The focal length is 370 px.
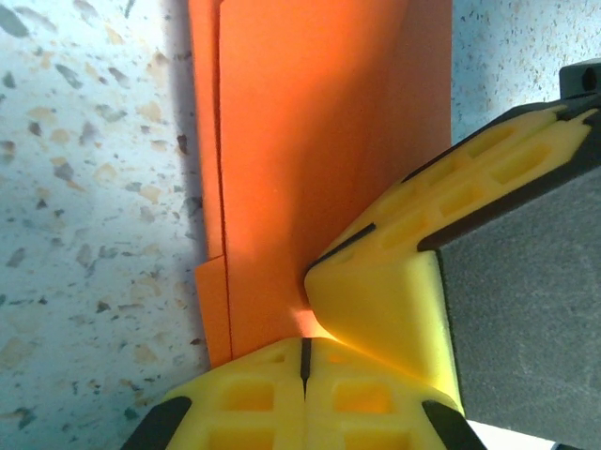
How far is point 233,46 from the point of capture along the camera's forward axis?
7.0 cm

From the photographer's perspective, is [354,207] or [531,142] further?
[354,207]

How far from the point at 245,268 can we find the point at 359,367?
0.031 m

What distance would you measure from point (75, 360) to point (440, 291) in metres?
0.063

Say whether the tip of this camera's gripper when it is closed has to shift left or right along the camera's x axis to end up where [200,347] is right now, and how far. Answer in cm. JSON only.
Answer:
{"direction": "left", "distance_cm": 2.3}

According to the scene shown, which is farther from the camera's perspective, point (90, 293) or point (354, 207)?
point (354, 207)

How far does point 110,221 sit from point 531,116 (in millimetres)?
87

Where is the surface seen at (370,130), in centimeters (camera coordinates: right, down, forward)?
(1.9, -2.5, 9.8)

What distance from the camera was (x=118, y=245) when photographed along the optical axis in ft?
0.212

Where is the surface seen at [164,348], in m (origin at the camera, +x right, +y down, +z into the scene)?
(-0.027, 0.025, 0.073)

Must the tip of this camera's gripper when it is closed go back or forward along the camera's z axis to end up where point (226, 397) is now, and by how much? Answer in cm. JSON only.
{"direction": "back", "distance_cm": 2.4}

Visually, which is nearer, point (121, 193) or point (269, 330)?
point (121, 193)

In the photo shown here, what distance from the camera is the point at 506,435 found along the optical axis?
0.658 feet

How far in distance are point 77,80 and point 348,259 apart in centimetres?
5.7

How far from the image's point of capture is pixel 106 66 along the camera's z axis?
0.060 m

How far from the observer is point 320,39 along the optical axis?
8.3 cm

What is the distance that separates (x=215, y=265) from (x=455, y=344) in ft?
0.155

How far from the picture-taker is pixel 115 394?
6.8 cm

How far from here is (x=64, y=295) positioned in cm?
6.1

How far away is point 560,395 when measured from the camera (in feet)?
0.199

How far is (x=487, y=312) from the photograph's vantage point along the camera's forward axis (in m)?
0.058

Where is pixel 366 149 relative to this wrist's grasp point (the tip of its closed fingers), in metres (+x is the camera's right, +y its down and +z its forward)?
(0.016, -0.054, 0.005)

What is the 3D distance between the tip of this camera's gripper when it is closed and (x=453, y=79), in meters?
0.100

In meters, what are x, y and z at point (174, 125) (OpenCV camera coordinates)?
(-0.023, -0.018, 0.068)
